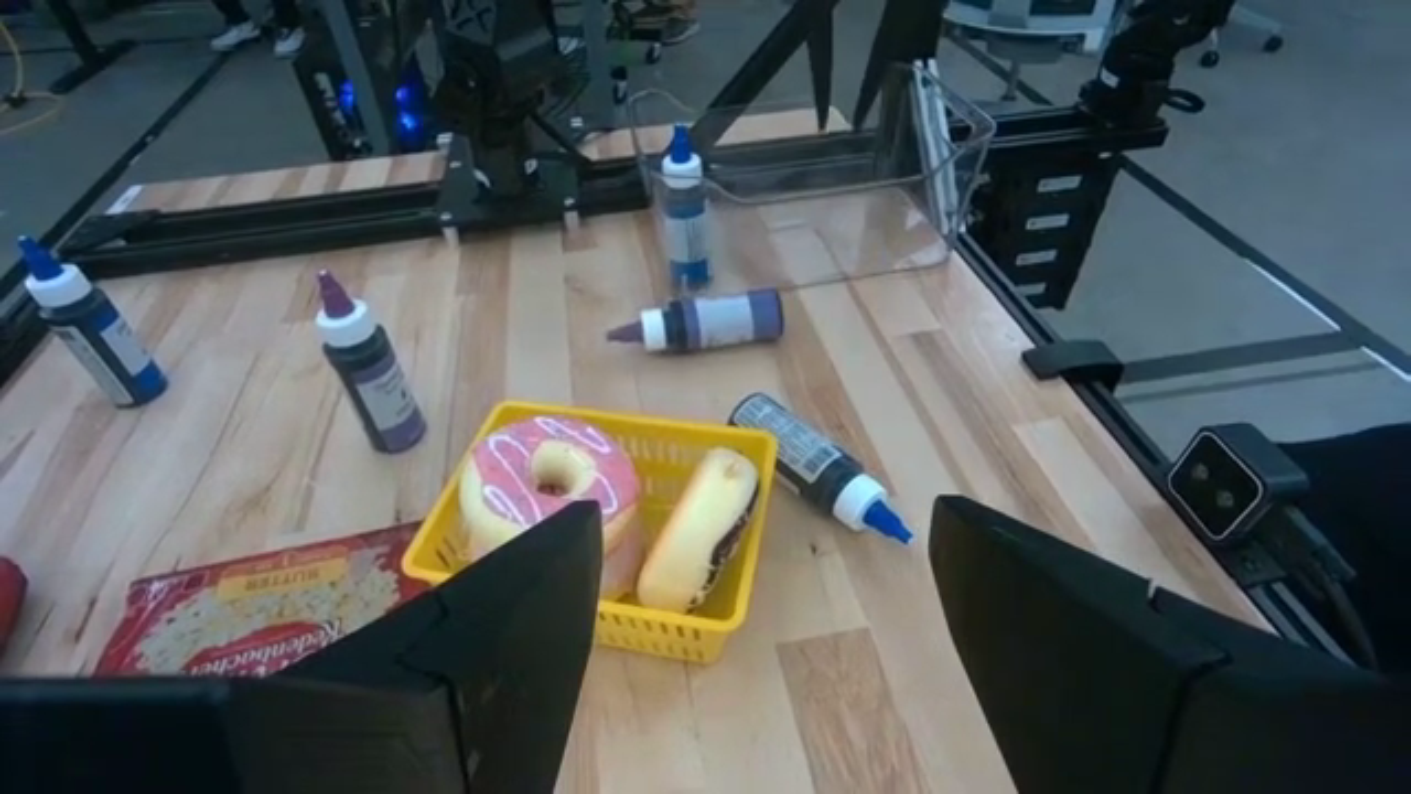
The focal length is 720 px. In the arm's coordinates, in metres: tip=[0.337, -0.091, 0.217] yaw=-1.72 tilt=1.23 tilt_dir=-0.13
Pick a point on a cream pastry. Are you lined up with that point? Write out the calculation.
Cream pastry: pixel (695, 526)
Where the gripper would land if it went straight down: below the picture
Gap right in the picture ≈ -0.025 m
Gap up in the picture ≈ 0.127 m
Picture right, in the arm's axes = (cos(yaw), sin(yaw)) = (cos(-1.72), sin(-1.72)) = (-0.149, -0.989)
Picture up, in the arm's axes = (-sin(yaw), cos(yaw)) = (0.989, -0.149)
Move = gap right × picture right + gap up × picture up = -0.025 × (-0.149, -0.989) + 0.127 × (0.989, -0.149) = (0.129, 0.006) m
New position = tip + move = (0.337, -0.091) + (0.129, 0.006) = (0.466, -0.085) m
Distance to move = √(0.129² + 0.006²) = 0.129 m
Lined up (within 0.02 m)? 0.129 ≥ 0.02, so no
